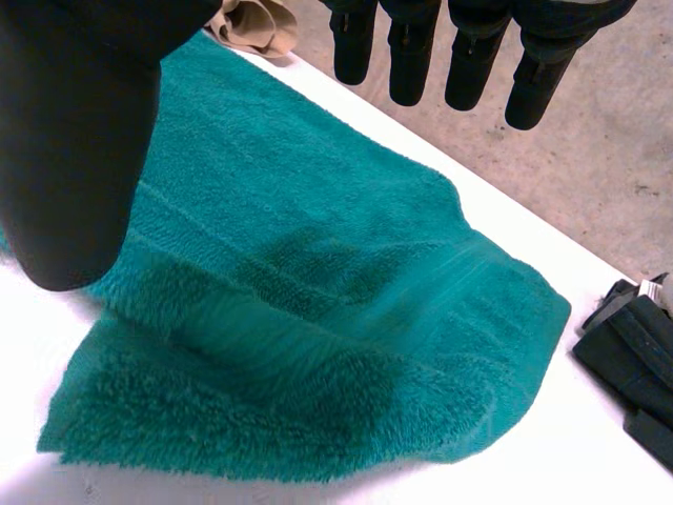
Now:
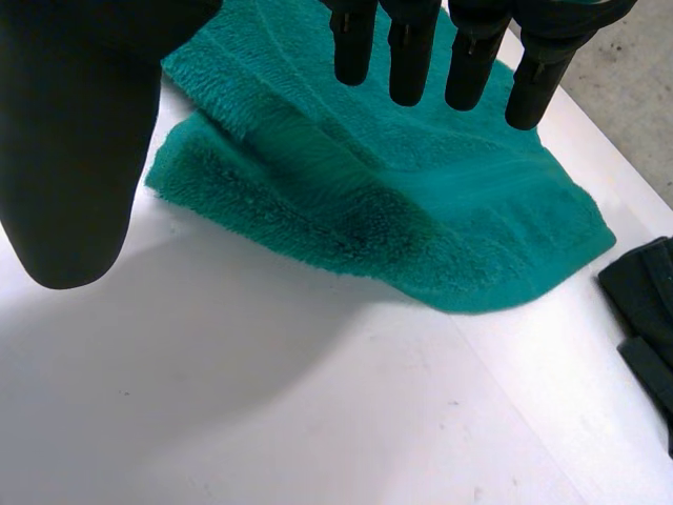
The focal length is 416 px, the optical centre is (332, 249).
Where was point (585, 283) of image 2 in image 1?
[564, 361]
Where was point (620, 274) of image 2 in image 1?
[596, 346]
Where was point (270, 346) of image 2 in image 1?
out of view
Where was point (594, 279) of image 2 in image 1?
[570, 354]
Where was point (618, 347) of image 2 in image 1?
[624, 426]
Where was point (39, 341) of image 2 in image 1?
out of view
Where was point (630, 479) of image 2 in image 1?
out of view
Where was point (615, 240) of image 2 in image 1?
[570, 305]
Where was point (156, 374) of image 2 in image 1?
out of view
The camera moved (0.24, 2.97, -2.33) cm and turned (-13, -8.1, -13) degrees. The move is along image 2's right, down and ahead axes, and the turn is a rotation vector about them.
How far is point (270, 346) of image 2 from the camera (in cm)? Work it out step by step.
Match in image 1: out of view, so can't triangulate
Depth ≈ 14.5 cm
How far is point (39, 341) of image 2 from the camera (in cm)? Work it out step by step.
Match in image 1: out of view, so can't triangulate
Depth ≈ 11.1 cm
